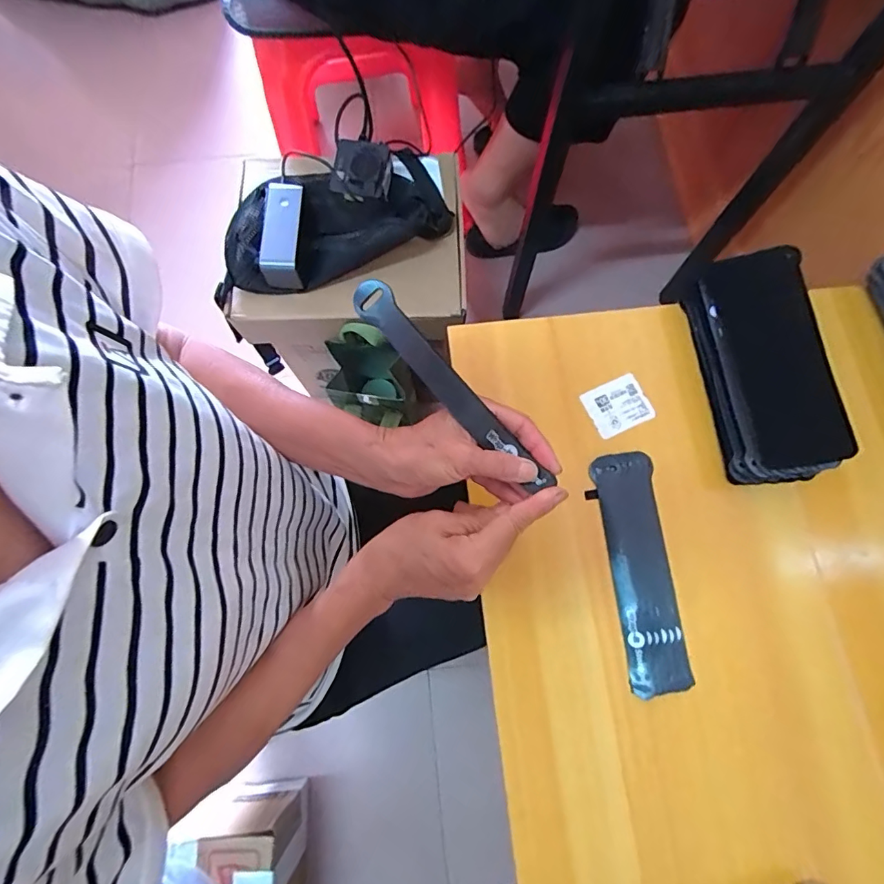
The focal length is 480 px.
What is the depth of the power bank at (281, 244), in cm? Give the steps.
Opposite edges: (280, 183), (281, 290)
Real size ≈ 14.2 cm
Apparent size = √((281 - 280)² + (290 - 183)²) = 107 px
Depth = focal length · real size / apparent size = 480 · 14.2 / 107 = 63.7 cm
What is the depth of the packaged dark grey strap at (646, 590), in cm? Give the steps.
Opposite edges: (613, 454), (661, 696)
Real size ≈ 21.6 cm
Apparent size = √((661 - 613)² + (696 - 454)²) = 247 px
Depth = focal length · real size / apparent size = 480 · 21.6 / 247 = 42.0 cm
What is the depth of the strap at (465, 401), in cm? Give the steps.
Opposite edges: (358, 285), (546, 487)
Real size ≈ 19.5 cm
Apparent size = √((546 - 358)² + (487 - 285)²) = 276 px
Depth = focal length · real size / apparent size = 480 · 19.5 / 276 = 33.9 cm
